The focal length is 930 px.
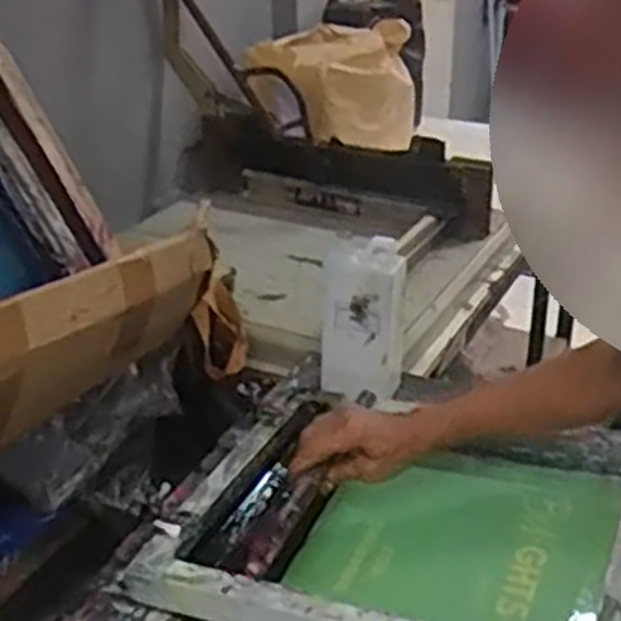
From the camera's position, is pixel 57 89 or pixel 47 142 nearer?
pixel 47 142

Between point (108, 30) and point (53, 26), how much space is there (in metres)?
0.113

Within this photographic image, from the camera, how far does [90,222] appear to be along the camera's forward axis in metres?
1.151

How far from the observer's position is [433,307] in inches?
57.06

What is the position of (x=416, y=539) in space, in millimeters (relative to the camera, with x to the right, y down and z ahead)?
(106, 228, 922)

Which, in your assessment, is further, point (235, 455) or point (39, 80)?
point (39, 80)

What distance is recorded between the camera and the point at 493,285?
1.622 m

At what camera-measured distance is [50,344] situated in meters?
0.872

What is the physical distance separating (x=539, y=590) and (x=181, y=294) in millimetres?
479

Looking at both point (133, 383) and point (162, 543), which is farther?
point (133, 383)

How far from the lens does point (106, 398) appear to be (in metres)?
1.231

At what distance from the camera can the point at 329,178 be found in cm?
172.1

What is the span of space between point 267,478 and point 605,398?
375mm

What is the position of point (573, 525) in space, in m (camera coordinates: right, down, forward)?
(0.263, 0.215, 0.913)

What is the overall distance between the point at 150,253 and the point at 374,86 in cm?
104.3

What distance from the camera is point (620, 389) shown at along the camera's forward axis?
93.0 cm

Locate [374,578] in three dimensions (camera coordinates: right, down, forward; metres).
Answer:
(0.062, 0.257, 0.889)

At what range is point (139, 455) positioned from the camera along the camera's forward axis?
122.3 cm

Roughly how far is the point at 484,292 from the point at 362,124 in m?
0.526

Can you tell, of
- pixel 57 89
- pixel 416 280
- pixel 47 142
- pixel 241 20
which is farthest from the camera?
pixel 241 20

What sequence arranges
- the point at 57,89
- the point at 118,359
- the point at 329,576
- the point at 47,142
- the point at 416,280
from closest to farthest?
1. the point at 329,576
2. the point at 118,359
3. the point at 47,142
4. the point at 416,280
5. the point at 57,89

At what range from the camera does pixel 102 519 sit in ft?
3.866

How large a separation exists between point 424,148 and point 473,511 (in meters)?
0.817
